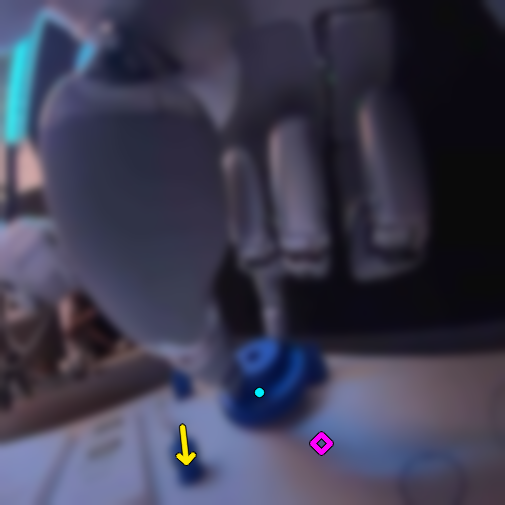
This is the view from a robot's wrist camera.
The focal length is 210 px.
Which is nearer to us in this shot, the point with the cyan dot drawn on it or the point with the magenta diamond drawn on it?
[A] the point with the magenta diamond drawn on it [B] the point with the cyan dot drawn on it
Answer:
A
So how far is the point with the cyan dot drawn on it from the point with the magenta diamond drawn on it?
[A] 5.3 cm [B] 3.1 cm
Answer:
A
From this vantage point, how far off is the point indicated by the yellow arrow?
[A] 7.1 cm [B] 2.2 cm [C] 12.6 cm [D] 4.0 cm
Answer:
A
